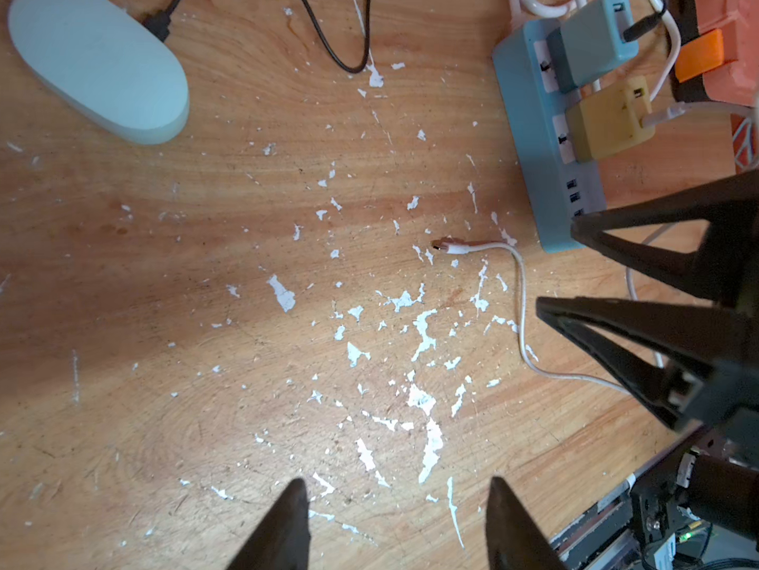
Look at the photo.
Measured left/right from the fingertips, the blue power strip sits 125 mm right.
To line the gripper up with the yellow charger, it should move 145 mm right and 79 mm up.
